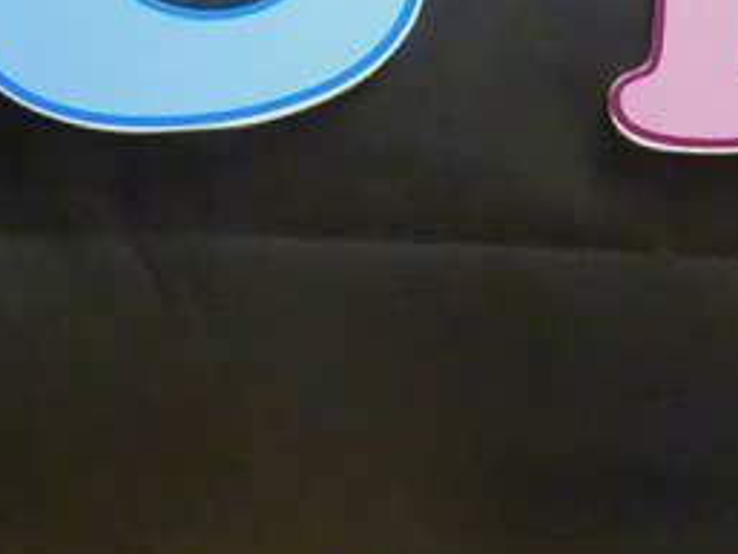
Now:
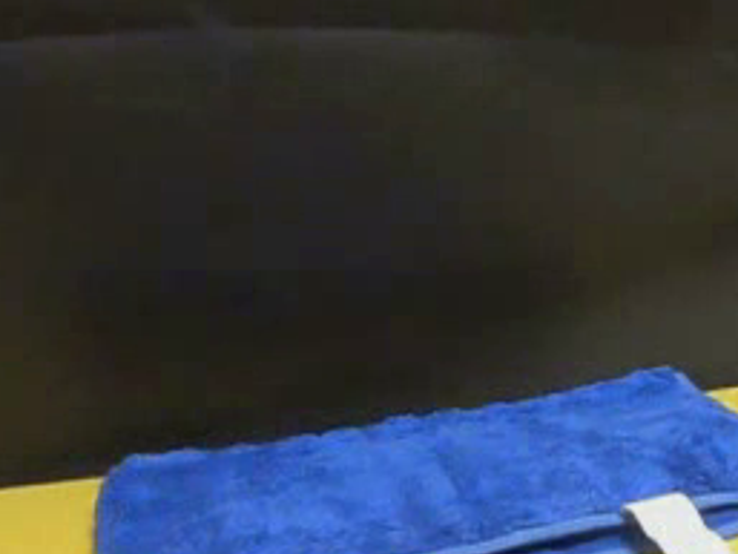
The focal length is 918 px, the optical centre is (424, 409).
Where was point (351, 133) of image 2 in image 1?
out of view
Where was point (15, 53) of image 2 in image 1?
[510, 252]
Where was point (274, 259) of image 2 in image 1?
[697, 448]
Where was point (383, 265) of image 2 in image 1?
out of view
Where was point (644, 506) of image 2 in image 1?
out of view
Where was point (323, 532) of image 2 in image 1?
out of view
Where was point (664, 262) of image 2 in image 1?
out of view
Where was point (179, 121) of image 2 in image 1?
[637, 326]
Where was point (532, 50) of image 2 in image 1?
out of view
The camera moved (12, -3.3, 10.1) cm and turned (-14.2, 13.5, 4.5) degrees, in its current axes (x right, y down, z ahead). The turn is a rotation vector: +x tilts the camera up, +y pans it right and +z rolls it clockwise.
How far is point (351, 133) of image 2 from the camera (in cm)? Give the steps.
Match in image 1: out of view, so can't triangulate
Depth by eye ≈ 48.7 cm
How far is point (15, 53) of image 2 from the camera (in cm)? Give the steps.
Match in image 1: (510, 252)
Lens distortion: too large to triangulate
Depth by eye ≈ 40.3 cm
